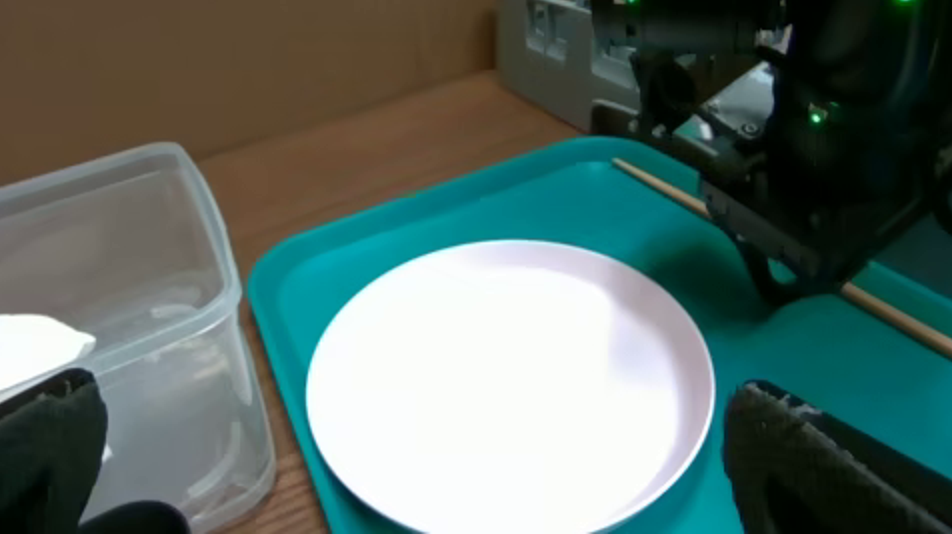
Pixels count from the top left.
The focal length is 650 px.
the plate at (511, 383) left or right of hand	right
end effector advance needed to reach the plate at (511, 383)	16.7 cm
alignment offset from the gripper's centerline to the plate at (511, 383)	4.5 cm to the right and 15.6 cm down
